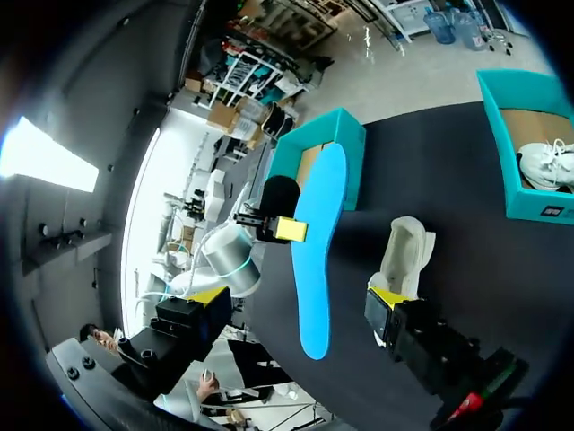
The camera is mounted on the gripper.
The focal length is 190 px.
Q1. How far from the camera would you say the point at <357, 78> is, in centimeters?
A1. Close to 186.5 centimeters.

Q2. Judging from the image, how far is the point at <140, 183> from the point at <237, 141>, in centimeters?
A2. Somewhere around 267.8 centimeters.

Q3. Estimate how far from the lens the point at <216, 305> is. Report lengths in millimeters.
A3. It's 88 millimeters away.

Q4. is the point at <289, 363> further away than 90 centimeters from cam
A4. No

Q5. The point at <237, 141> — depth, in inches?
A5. Roughly 122.4 inches from the viewpoint.

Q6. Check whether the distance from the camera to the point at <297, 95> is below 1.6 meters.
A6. No

